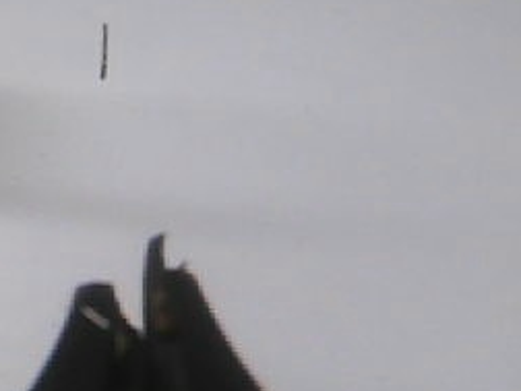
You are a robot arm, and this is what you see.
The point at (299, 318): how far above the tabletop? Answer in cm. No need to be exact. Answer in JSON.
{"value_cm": 0}
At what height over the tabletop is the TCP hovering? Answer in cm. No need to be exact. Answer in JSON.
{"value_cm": 13}
